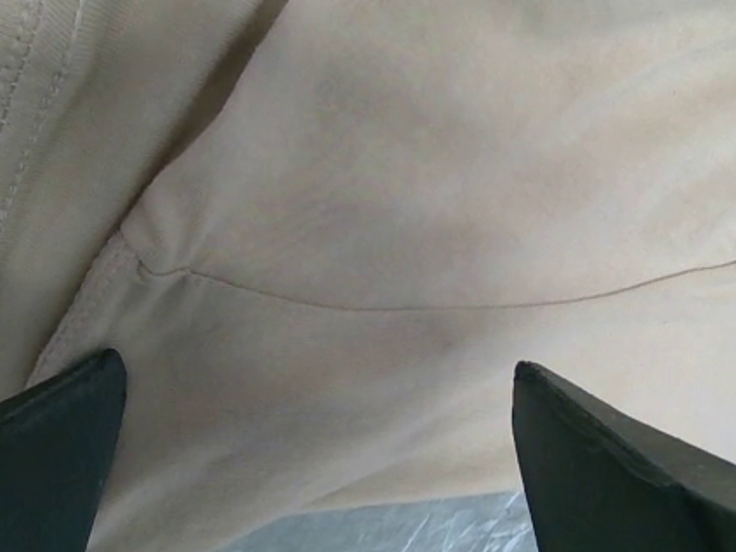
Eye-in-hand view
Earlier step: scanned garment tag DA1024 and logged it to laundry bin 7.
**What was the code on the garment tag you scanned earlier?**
The garment tag code was DA1024.

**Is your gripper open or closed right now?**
My gripper is open, with its two dark fingers held apart.

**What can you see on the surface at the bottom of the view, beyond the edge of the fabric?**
It is a grey, shiny-looking surface with pale streaks across it.

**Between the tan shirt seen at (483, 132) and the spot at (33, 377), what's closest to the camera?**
spot at (33, 377)

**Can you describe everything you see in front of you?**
A piece of beige fabric, which looks like a garment, fills most of my view, with a curved seam running across it and some folds and stitching on the left. Two dark gripper fingers reach in from the lower corners. A strip of grey, streaky surface shows at the bottom.

